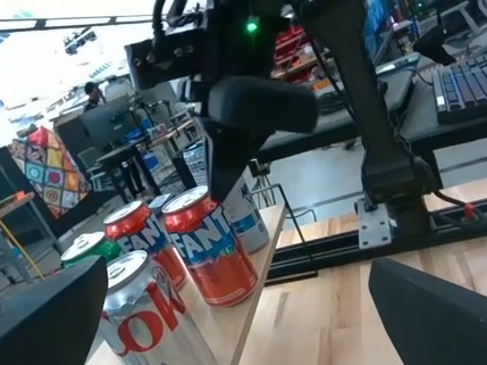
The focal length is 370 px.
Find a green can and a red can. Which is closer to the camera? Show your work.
Green can: pixel (93, 245), depth ~ 38.4 cm
Red can: pixel (133, 229), depth ~ 44.5 cm
Compare the depths: 38.4 < 44.5
Answer: green can
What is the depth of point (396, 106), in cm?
84.7
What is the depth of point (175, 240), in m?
0.379
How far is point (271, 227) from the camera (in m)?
0.519
